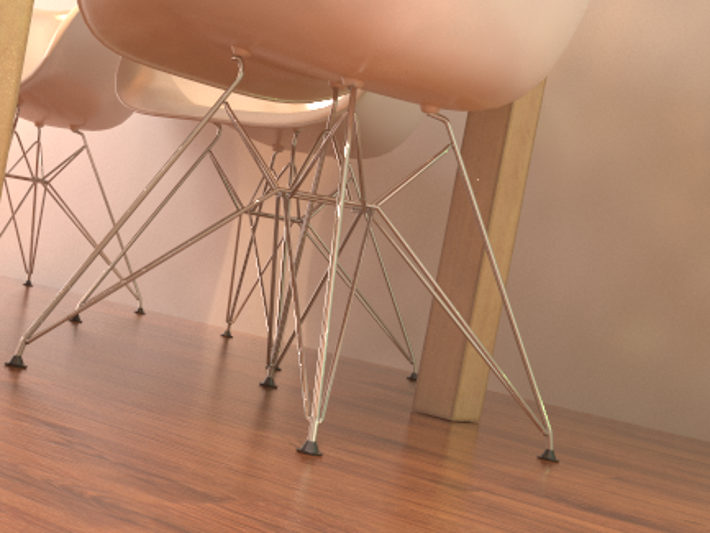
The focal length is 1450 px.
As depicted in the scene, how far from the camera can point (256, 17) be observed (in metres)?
1.66

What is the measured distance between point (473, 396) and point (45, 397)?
827mm

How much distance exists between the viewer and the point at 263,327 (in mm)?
3418

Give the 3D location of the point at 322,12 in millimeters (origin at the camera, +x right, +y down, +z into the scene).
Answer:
(-37, -275, 1594)

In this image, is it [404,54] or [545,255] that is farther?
[545,255]

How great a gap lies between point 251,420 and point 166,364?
0.54 meters

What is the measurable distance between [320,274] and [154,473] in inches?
85.4

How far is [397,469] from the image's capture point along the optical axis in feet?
4.84

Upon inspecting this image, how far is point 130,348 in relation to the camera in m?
2.36

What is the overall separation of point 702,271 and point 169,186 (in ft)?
4.77

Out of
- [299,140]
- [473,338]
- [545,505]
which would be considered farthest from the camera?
[299,140]

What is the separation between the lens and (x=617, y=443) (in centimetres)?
229

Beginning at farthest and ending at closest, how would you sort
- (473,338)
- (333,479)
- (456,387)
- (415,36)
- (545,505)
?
1. (456,387)
2. (473,338)
3. (415,36)
4. (545,505)
5. (333,479)

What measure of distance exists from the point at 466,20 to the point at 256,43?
0.26 meters

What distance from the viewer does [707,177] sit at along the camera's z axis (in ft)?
9.11

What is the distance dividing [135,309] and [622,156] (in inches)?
51.7

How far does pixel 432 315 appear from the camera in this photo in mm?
2178

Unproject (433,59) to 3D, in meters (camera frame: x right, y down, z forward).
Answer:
(0.09, -0.23, 1.63)

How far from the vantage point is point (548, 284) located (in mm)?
2958

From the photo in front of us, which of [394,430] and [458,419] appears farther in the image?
[458,419]

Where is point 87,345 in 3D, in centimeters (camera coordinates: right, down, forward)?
(-42, 12, 227)

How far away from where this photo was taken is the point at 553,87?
3.01 metres

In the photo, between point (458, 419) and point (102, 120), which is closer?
point (458, 419)
